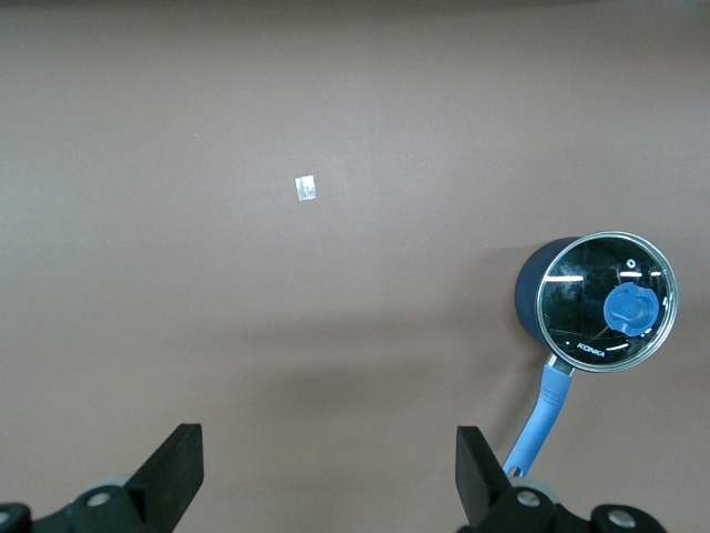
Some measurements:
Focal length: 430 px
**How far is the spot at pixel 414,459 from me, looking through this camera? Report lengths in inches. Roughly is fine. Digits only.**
24

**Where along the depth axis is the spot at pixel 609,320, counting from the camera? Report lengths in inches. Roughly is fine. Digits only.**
19

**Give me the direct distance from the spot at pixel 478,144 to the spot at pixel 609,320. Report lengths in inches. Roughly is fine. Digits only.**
11

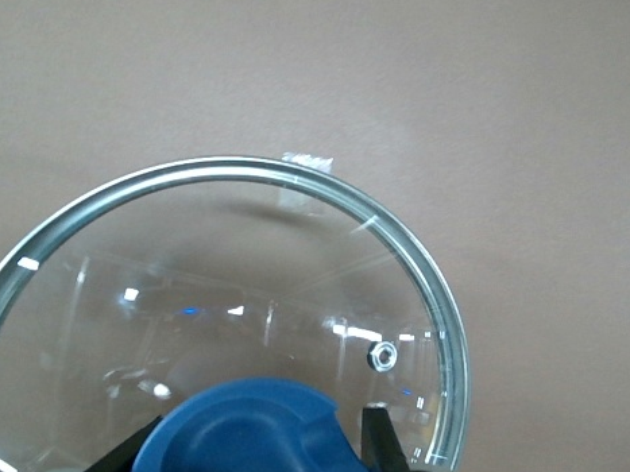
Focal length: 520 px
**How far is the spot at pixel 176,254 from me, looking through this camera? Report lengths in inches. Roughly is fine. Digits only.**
10

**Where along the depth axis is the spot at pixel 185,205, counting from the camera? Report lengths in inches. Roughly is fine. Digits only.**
10

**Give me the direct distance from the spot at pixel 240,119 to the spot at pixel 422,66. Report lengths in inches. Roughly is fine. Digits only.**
4

